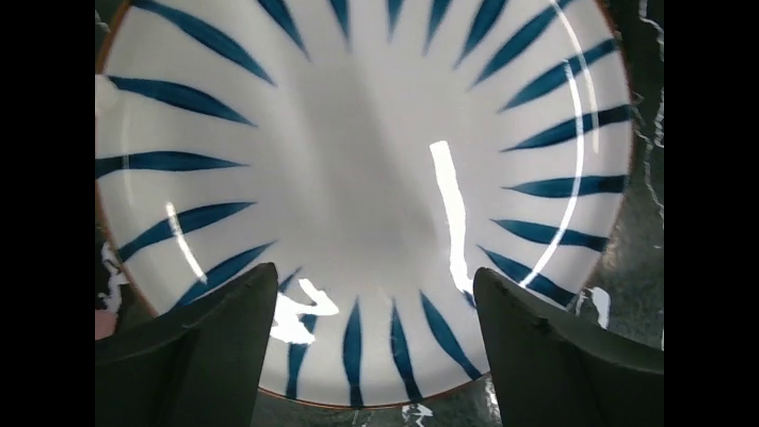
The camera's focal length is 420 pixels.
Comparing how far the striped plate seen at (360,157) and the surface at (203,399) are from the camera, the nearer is the surface at (203,399).
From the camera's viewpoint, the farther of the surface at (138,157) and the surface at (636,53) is the surface at (636,53).
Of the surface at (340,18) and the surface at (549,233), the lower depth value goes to the surface at (340,18).
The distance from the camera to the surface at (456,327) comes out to 18.7 cm.
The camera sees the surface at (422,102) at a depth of 16.1 cm.
